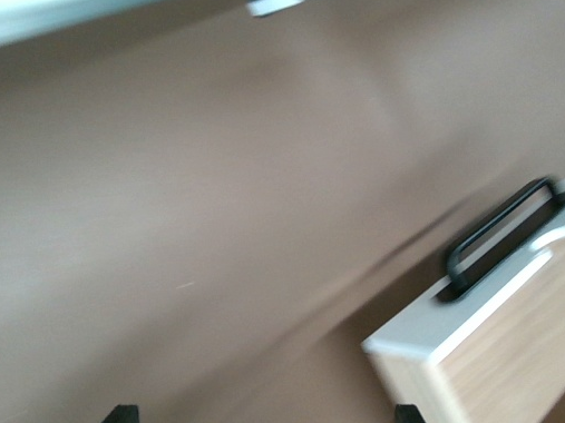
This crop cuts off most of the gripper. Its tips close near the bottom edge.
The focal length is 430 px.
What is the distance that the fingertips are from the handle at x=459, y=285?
The handle at x=459, y=285 is 241 mm away.
